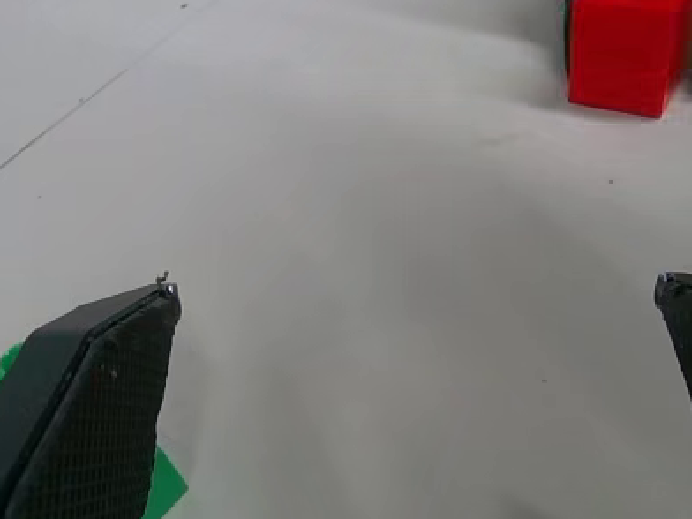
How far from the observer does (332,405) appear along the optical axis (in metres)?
0.17

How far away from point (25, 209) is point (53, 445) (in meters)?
0.22

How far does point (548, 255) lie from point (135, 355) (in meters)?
0.13

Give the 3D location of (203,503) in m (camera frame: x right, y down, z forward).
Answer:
(-0.032, 0.055, 0.157)

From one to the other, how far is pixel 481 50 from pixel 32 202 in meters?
0.18

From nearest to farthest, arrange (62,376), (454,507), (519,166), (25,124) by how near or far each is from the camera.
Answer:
(62,376) → (454,507) → (519,166) → (25,124)

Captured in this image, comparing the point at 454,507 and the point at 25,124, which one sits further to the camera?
the point at 25,124

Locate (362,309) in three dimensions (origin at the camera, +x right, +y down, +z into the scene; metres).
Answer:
(0.005, 0.014, 0.189)

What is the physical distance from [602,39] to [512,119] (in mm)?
39

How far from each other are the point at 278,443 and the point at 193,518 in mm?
25

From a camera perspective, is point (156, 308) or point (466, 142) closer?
point (156, 308)

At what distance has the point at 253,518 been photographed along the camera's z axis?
0.502 ft

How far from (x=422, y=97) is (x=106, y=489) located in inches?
8.46

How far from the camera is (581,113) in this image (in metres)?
0.24

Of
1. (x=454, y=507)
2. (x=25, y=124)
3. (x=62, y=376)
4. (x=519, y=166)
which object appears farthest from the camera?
(x=25, y=124)

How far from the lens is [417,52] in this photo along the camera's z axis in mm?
289

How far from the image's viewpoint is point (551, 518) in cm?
13.9

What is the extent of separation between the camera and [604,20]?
21.5 centimetres

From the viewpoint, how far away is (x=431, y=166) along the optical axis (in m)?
0.23

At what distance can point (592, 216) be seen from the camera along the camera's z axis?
0.659 feet

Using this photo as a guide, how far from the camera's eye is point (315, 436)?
16.5 cm

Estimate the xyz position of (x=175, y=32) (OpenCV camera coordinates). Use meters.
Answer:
(-0.085, -0.113, 0.348)
